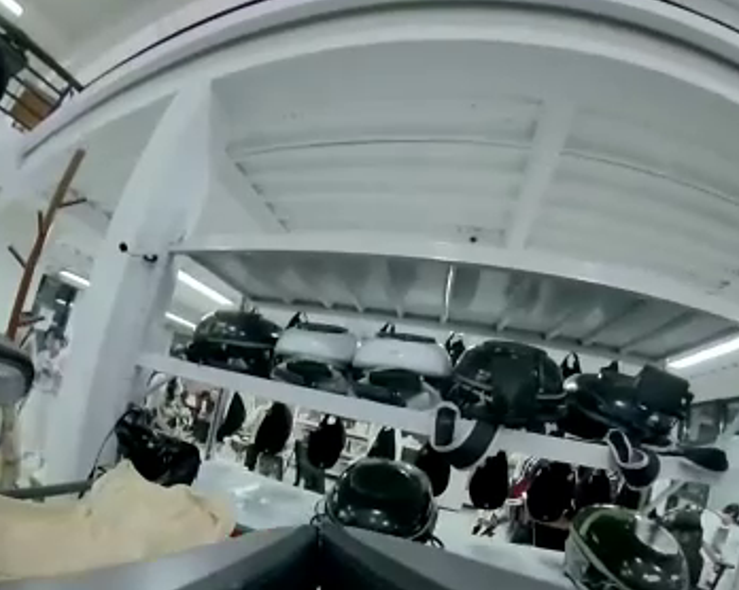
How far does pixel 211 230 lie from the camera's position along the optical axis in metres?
2.946

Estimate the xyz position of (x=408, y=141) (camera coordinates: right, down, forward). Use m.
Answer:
(0.233, -0.884, 1.835)

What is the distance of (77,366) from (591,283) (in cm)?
158.3

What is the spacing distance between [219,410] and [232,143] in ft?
5.661

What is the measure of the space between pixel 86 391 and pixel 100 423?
0.122 m

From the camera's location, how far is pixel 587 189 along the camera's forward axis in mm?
1800

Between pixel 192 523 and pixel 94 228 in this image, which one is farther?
pixel 94 228

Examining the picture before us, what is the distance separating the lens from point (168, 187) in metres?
1.106

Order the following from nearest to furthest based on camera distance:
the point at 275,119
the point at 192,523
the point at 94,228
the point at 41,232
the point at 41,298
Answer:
the point at 192,523 → the point at 41,232 → the point at 275,119 → the point at 94,228 → the point at 41,298

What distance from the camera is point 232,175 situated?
2188mm

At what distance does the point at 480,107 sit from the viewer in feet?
5.063

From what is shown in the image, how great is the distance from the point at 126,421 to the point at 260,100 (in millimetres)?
1449

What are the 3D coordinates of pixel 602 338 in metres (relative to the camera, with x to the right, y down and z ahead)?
(0.912, 0.130, 1.132)

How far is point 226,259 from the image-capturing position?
1135mm

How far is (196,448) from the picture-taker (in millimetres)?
853

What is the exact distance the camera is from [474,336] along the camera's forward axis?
52.79 inches

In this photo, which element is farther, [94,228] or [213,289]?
[213,289]

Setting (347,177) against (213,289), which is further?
(213,289)

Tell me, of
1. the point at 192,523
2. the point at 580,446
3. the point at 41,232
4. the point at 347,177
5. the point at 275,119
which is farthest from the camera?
the point at 347,177

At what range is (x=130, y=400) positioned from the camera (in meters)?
0.873

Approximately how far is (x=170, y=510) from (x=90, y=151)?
2453mm

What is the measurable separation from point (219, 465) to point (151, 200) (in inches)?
46.59

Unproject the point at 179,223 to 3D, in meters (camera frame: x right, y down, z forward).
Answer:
(-0.740, -0.312, 1.162)
